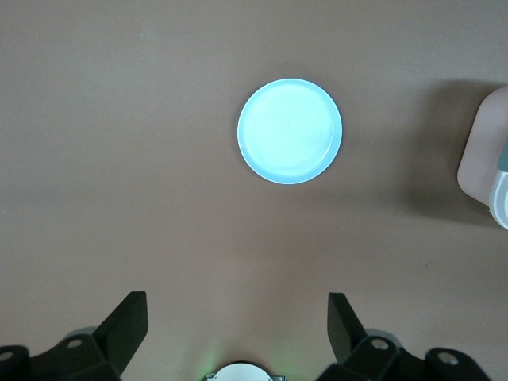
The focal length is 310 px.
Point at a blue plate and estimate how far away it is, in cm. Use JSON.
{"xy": [290, 123], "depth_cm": 55.3}
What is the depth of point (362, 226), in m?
0.607
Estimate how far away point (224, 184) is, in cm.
59.6
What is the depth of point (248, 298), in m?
0.665
